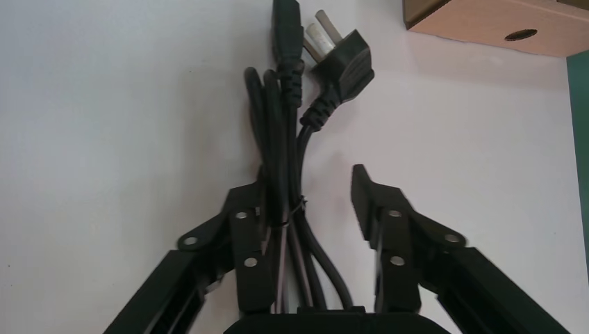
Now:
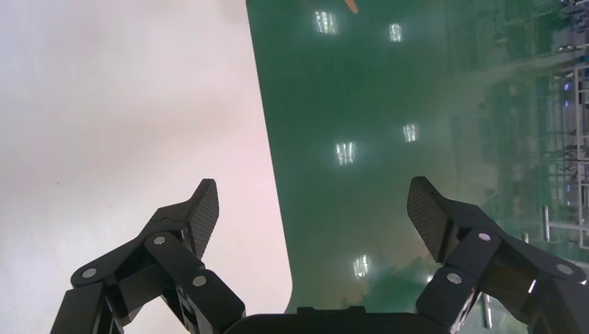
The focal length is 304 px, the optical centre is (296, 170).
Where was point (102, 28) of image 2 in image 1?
[437, 157]
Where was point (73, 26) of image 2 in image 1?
[413, 157]
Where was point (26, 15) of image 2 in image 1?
[377, 150]
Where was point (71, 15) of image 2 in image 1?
[412, 144]
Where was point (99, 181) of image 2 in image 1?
out of view
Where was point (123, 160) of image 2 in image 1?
out of view
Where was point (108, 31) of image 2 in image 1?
[442, 160]
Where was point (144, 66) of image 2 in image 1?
[472, 203]
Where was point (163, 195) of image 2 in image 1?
out of view
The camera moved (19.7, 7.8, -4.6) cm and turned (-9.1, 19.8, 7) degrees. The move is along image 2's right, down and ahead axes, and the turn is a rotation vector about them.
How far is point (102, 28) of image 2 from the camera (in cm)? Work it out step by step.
Same point in image 1: (437, 157)
Lens distortion: small
Corrected for the turn = (437, 157) rotated by (9.1, -19.8, -7) degrees = (320, 101)
Shift in x = 320 - 102 = 218 px
Pixels from centre = 320 - 296 = 24 px
Depth = (focal length * move right - pixels from centre * move ahead) / shift = (304 * 19.7 - 24 * (-4.6)) / 218 = (5988.8 - (-110.4)) / 218 = 6099.2 / 218 = 28.0 cm
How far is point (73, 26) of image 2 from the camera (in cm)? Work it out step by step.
Same point in image 1: (413, 157)
Lens distortion: small
Corrected for the turn = (413, 157) rotated by (9.1, -19.8, -7) degrees = (299, 103)
Shift in x = 299 - 73 = 226 px
Pixels from centre = 299 - 296 = 3 px
Depth = (focal length * move right - pixels from centre * move ahead) / shift = (304 * 19.7 - 3 * (-4.6)) / 226 = (5988.8 - (-13.8)) / 226 = 6002.6 / 226 = 26.6 cm
